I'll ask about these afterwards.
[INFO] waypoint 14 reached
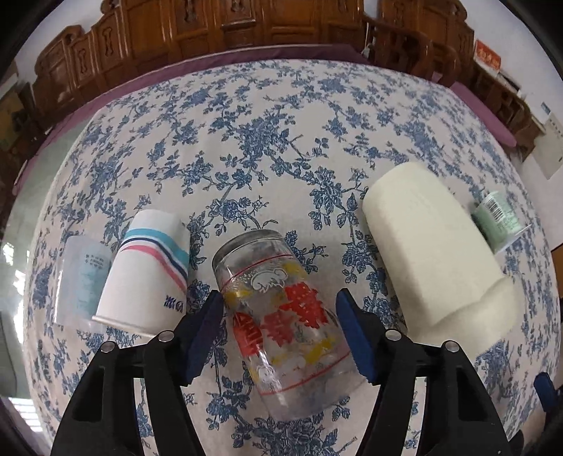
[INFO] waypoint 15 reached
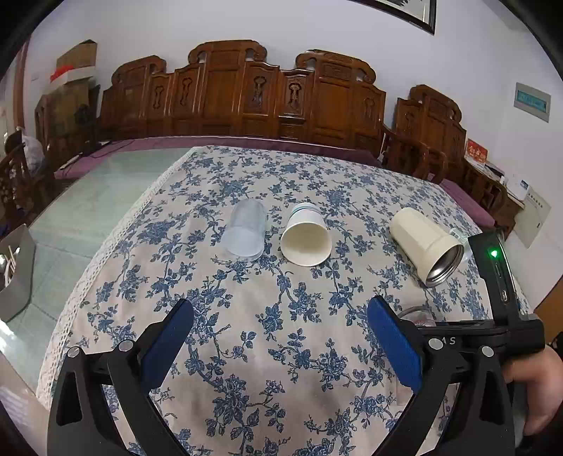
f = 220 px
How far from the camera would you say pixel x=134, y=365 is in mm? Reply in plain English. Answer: The camera is 56mm from pixel x=134, y=365.
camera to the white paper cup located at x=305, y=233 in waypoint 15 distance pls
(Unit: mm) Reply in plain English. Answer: Roughly 282mm from the viewpoint.
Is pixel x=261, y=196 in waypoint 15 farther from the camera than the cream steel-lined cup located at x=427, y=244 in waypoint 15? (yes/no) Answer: Yes
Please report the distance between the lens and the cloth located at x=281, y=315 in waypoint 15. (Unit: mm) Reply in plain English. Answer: I'd say 240mm.
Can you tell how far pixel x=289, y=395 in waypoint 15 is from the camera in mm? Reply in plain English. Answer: Roughly 168mm from the viewpoint.
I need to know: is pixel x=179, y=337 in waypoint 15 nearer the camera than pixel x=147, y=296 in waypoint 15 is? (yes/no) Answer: Yes
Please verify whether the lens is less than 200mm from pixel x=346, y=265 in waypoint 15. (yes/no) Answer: No
